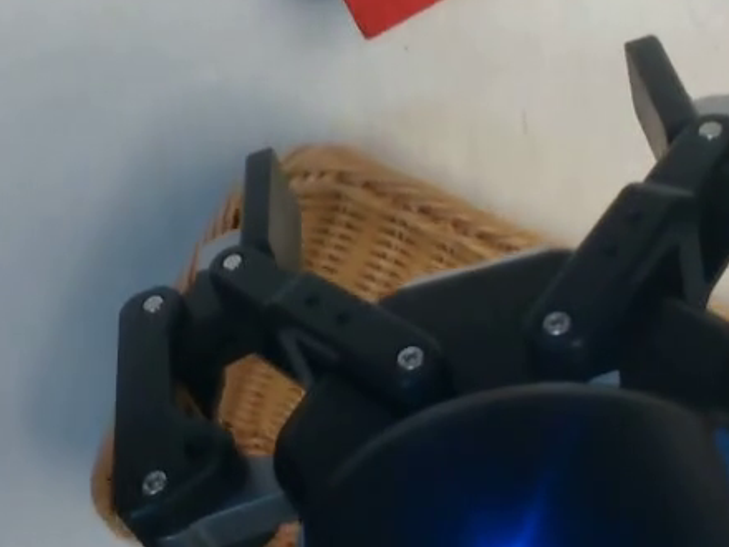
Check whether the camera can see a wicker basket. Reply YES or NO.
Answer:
YES
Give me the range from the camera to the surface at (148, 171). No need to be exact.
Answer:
about 40 centimetres
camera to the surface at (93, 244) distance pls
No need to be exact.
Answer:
about 42 centimetres
